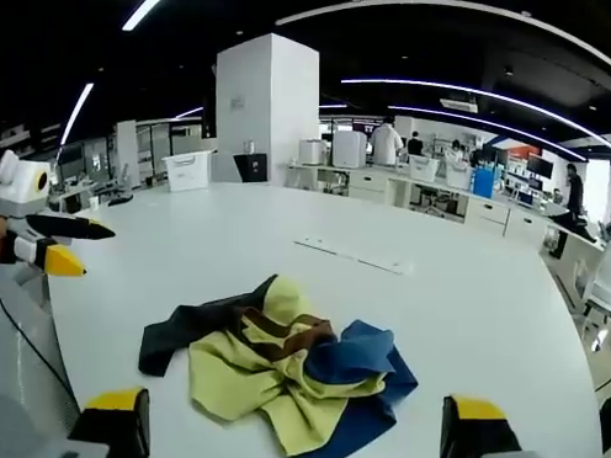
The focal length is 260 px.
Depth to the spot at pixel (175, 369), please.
approx. 9.9 inches
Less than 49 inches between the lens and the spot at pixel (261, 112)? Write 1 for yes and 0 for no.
0
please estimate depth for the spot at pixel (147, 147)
approx. 231.5 inches
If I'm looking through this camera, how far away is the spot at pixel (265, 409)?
approx. 8.4 inches
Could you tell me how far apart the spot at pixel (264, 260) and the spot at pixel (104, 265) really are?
approx. 16.8 inches
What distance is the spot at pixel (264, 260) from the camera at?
approx. 21.7 inches
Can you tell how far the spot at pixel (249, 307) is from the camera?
approx. 12.4 inches
